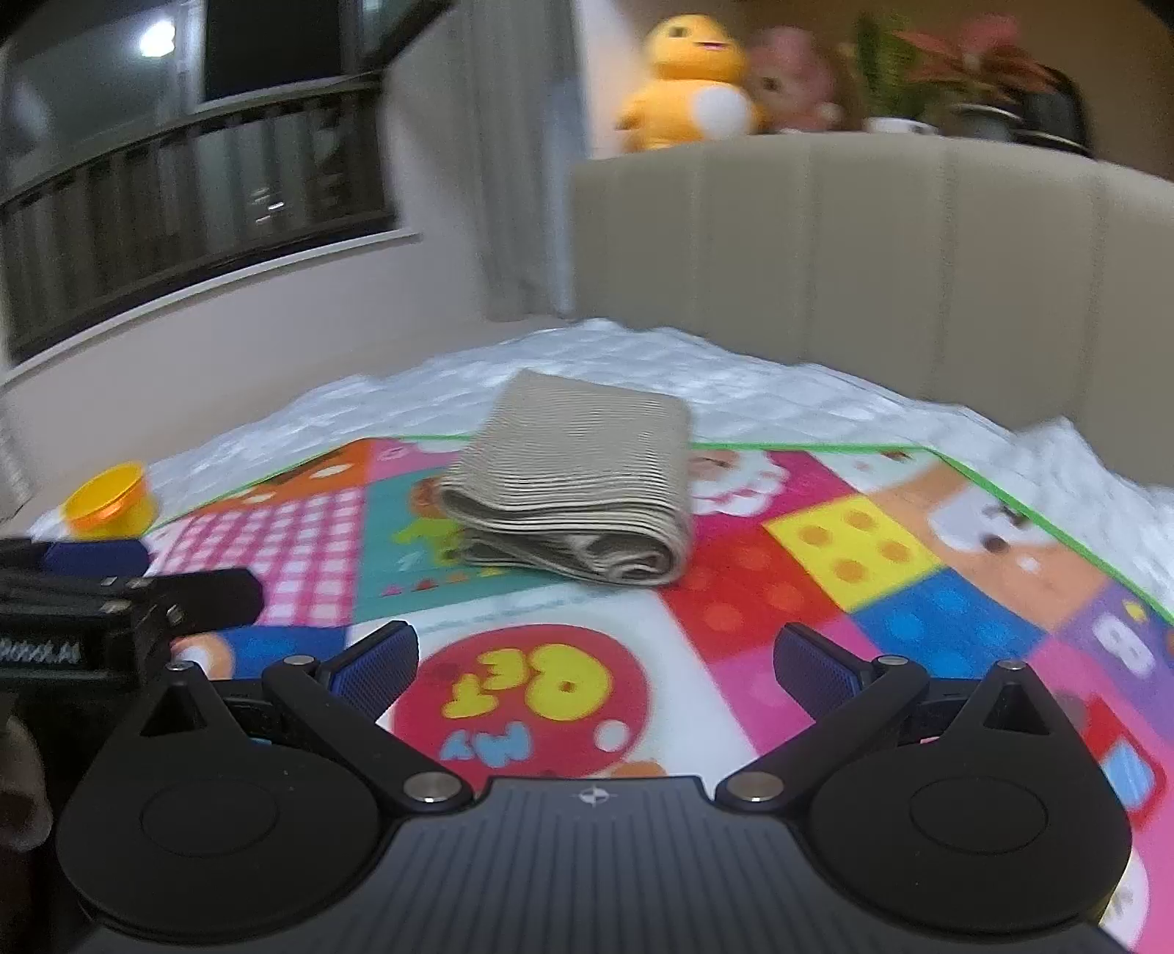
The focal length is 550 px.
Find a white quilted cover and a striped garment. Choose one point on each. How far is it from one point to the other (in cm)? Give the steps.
White quilted cover: pixel (743, 398), depth ≈ 58.9 cm
Striped garment: pixel (572, 481), depth ≈ 33.8 cm
Offset across the image ≈ 20.4 cm
Depth offset = 58.9 − 33.8 = 25.1 cm
Distance = √(offset across the image² + depth offset²) = √(20.4² + 25.1²) = 32.3 cm
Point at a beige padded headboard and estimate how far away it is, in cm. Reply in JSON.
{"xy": [1000, 279], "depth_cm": 43.1}
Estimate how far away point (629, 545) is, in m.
0.317
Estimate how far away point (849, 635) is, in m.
0.274
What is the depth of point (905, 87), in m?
0.614
